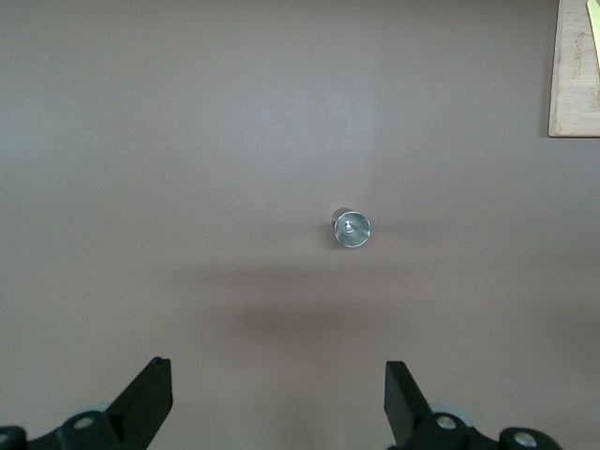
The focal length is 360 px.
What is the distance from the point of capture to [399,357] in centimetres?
63.1

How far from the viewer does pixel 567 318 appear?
62.0 cm

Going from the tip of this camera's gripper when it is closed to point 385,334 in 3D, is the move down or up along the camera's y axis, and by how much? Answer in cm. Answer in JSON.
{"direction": "down", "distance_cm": 11.9}

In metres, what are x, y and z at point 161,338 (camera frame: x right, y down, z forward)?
(-0.245, 0.190, 0.624)

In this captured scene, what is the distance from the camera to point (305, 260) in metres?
0.605

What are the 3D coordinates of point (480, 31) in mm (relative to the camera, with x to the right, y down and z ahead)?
(272, -304, 554)

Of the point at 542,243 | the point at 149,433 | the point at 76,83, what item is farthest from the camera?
the point at 542,243

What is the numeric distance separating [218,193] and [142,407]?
484 mm

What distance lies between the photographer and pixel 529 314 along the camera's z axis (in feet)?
2.033

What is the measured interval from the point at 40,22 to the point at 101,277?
0.405 m

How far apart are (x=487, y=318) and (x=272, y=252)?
1.268ft

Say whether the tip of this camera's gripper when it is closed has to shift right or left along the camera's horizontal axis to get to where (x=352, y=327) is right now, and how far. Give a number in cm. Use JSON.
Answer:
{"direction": "right", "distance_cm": 9.3}

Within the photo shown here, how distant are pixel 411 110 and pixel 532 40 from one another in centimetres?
21.0

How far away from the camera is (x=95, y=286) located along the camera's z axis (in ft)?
2.003

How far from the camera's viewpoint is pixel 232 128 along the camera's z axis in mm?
574

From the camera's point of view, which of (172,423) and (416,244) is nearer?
(416,244)

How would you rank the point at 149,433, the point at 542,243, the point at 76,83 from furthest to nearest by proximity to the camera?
the point at 542,243, the point at 76,83, the point at 149,433

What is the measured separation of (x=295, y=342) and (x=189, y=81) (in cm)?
46.1

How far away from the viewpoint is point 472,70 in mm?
562

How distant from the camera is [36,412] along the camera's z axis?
0.642 meters

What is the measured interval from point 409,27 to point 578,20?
24.7cm

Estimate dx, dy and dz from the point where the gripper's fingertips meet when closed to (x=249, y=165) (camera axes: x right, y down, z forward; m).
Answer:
(-0.076, -0.164, 0.418)

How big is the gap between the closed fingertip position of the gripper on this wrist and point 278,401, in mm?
537

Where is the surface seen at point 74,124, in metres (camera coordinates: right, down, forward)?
(-0.364, -0.167, 0.572)

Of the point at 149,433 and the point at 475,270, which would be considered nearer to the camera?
the point at 149,433

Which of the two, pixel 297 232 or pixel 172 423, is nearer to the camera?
pixel 297 232

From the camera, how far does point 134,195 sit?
1.932 feet
